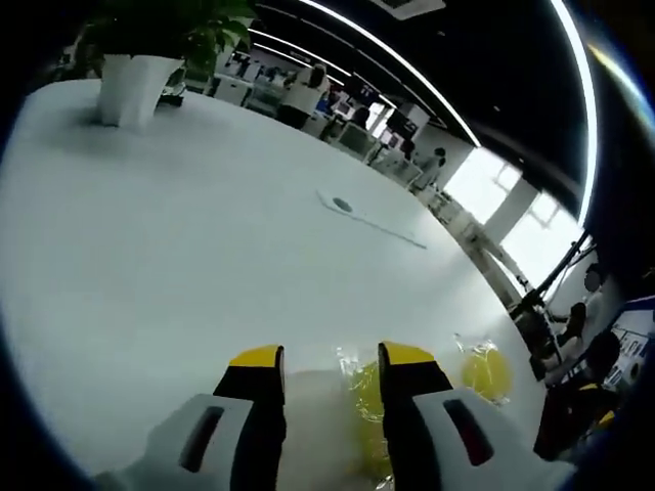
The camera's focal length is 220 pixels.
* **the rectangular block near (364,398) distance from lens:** 13.2 cm
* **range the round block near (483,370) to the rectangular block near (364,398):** 16.6 cm
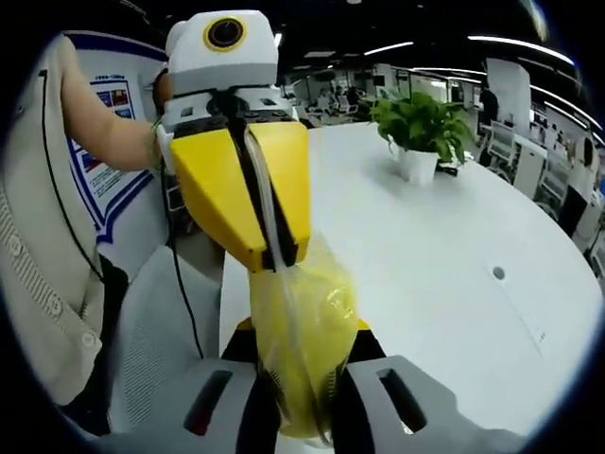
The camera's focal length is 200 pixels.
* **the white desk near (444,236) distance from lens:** 40.6 cm
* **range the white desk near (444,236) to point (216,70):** 53.0 cm
